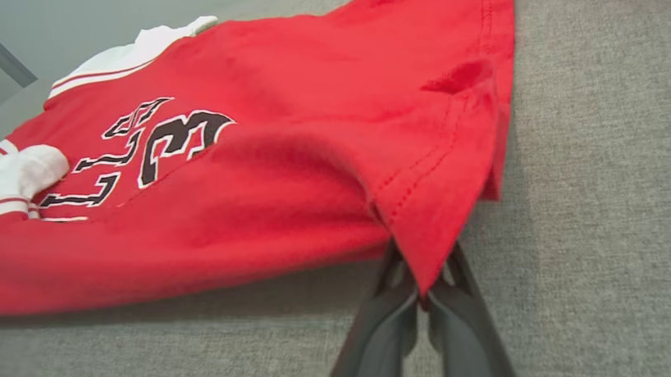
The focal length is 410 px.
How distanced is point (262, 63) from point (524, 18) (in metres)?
0.143

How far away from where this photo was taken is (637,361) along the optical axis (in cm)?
9.5

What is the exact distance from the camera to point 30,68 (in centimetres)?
96.1

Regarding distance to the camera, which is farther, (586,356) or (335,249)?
(335,249)

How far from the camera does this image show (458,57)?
18.5cm

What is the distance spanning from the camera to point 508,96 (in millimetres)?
160

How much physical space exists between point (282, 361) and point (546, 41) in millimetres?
180

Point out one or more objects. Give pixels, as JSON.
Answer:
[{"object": "red hem", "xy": [429, 237]}]

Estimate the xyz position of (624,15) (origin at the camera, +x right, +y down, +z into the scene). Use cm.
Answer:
(13.4, -8.2, 16.8)

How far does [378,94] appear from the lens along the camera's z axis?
0.182 metres

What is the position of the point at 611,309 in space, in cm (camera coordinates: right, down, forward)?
(8.0, 3.5, 10.4)

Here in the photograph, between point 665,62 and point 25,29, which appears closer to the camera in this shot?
point 665,62

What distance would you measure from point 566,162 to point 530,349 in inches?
2.72

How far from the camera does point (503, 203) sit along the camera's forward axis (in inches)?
5.45

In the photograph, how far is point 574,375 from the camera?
10.0 cm

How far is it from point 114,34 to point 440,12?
2.695 feet

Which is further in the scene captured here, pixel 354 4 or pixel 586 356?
pixel 354 4

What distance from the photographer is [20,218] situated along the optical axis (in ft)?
0.793
